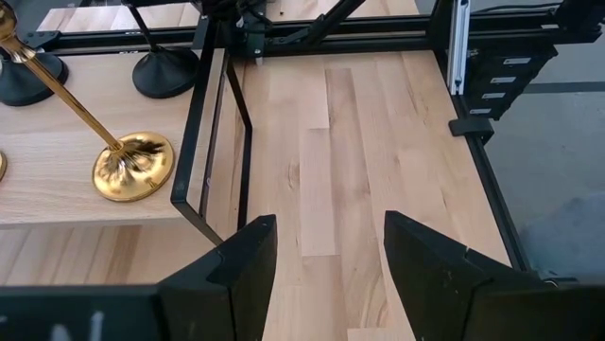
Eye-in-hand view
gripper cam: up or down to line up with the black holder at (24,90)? up
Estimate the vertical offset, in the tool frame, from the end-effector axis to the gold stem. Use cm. up by 5.9
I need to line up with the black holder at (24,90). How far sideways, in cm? left by 28.6
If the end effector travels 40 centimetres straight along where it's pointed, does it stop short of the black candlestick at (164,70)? No
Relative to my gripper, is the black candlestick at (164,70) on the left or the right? left
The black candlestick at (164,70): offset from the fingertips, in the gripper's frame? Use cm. left by 14.9, up by 4.8, forward by 21.9
